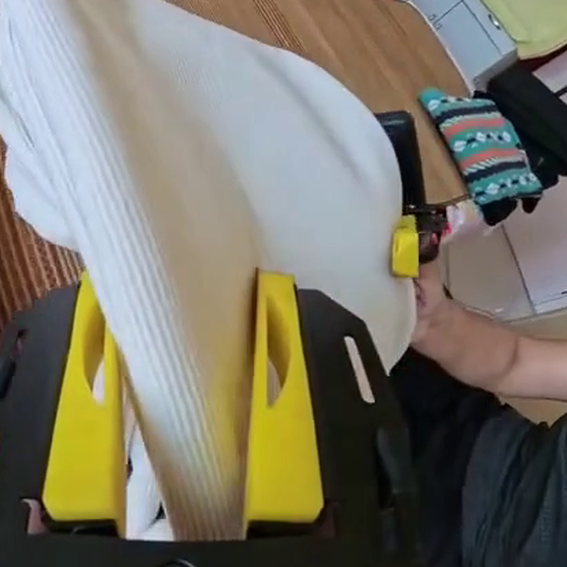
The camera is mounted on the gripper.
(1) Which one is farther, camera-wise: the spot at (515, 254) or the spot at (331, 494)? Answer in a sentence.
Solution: It's the spot at (515, 254).
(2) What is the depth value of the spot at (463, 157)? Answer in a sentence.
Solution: It's roughly 123 cm from the lens.
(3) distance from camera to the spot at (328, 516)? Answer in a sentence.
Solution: The depth is 6 cm.
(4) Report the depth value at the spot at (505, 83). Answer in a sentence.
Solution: It's 130 cm away.
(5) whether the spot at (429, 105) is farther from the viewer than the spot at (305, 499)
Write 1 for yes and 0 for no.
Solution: 1
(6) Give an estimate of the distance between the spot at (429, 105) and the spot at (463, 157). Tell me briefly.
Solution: Somewhere around 22 cm.
